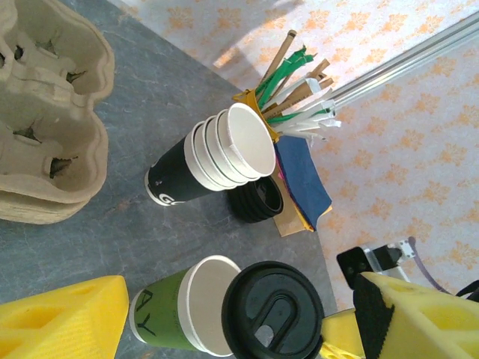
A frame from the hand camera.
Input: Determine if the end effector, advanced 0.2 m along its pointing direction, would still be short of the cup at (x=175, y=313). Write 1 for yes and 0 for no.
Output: 0
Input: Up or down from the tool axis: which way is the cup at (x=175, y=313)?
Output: down
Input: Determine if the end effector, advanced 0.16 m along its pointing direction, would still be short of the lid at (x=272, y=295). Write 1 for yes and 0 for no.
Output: 0
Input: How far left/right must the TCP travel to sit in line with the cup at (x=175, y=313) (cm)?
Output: 5.5 cm left
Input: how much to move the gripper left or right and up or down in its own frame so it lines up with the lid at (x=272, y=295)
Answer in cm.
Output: 2.7 cm right, 11.7 cm down
